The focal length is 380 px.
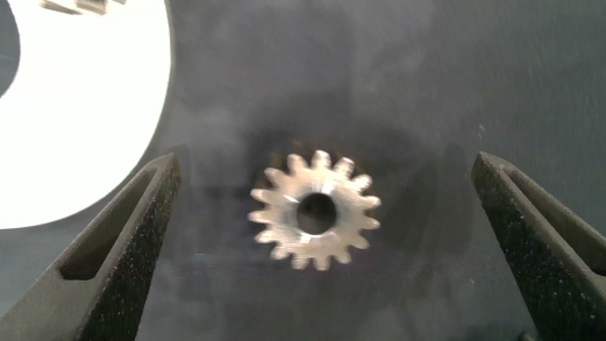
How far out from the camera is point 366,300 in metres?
0.161

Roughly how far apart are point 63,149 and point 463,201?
0.151 m

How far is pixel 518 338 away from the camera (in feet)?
0.558

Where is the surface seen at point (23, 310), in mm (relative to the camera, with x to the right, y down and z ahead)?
(-52, 26, 67)

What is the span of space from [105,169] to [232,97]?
5.3 centimetres

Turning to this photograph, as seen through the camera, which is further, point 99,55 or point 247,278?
point 247,278

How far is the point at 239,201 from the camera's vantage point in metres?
0.146

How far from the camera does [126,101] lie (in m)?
0.127

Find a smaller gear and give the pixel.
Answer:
[314, 210]

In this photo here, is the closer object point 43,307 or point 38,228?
point 43,307

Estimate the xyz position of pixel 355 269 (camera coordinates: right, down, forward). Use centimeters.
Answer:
(2.2, 4.1, 15.7)

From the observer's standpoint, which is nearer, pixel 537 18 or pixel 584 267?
pixel 584 267

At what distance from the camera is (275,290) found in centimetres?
15.8

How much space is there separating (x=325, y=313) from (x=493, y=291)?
0.240 ft

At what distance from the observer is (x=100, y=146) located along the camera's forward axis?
0.131 metres

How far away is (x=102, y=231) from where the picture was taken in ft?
0.286

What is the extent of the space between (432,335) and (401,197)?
69 mm

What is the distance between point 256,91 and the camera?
0.134m
